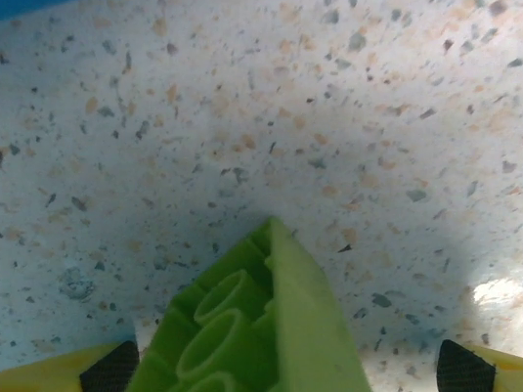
| fingertips to the lime green brick at column 265, row 361 | 34 millimetres |
